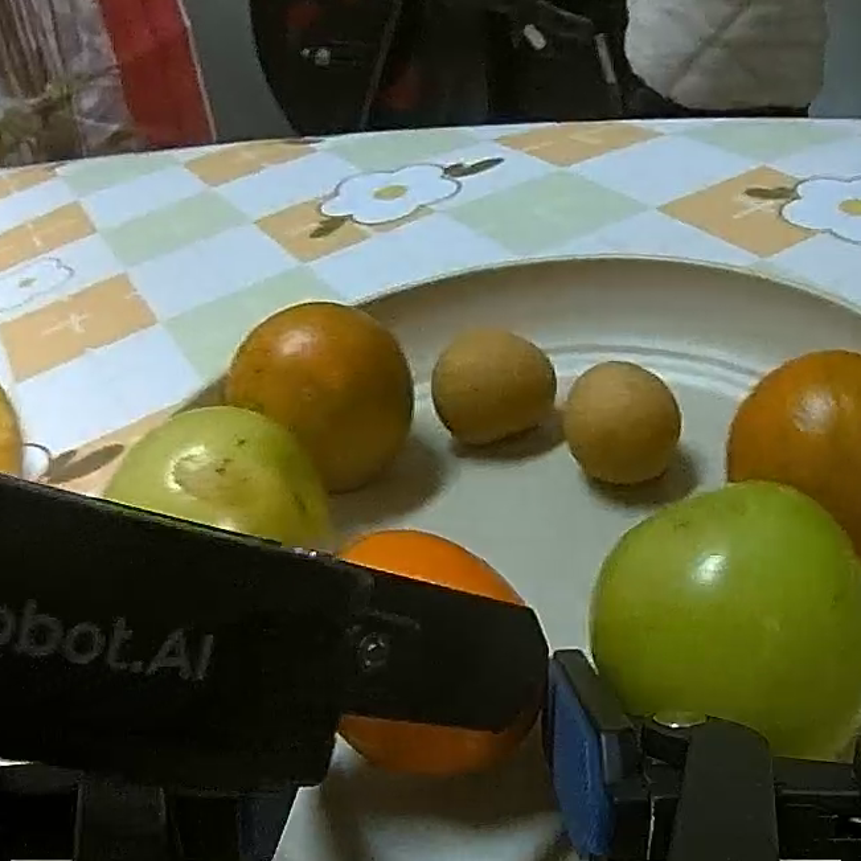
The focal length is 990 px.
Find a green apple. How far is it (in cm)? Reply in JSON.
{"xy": [225, 467], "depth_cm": 18.3}
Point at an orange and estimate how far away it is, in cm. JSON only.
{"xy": [836, 425], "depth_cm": 16.3}
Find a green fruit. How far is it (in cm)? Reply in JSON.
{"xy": [733, 605], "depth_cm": 12.0}
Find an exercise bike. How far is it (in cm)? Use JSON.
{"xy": [409, 1], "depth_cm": 115.9}
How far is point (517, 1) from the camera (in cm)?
84.3
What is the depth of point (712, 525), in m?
0.128
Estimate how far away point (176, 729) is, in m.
0.076
